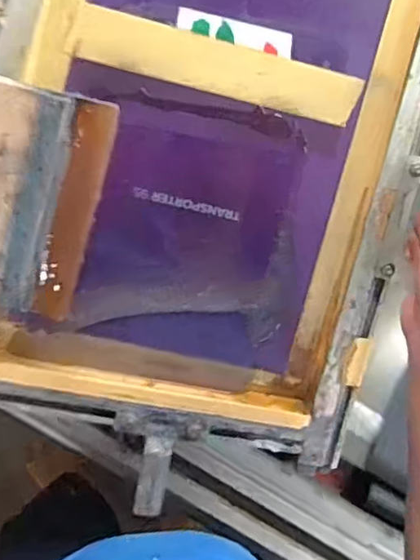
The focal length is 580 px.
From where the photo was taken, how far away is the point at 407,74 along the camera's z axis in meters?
0.481

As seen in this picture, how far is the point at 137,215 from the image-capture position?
1.751 feet

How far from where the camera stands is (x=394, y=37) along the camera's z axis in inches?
19.10

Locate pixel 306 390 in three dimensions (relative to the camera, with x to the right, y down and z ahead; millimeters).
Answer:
(97, 101, 588)

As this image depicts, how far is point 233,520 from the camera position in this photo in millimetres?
710

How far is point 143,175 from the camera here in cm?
52.4

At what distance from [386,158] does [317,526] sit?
0.444 m

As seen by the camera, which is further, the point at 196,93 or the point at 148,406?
the point at 148,406

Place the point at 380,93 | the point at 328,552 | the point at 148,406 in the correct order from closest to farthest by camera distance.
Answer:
the point at 380,93 < the point at 148,406 < the point at 328,552

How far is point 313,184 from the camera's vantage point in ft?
1.759

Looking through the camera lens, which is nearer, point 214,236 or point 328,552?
point 214,236

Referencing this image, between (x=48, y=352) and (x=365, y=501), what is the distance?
43.2 centimetres

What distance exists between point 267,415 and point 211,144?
257mm

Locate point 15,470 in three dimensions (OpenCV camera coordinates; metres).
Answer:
(-0.391, 0.373, 1.350)

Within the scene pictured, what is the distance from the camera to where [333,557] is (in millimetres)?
714

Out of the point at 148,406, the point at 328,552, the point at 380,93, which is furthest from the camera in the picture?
the point at 328,552

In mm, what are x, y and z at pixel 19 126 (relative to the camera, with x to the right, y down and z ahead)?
(-139, -117, 432)

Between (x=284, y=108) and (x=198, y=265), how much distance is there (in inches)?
6.53

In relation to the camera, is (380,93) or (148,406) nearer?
(380,93)

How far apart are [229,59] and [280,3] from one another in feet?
0.221

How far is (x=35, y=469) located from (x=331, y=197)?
1.030 meters

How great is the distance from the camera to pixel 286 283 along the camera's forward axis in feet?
1.843

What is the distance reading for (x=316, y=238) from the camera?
0.551m
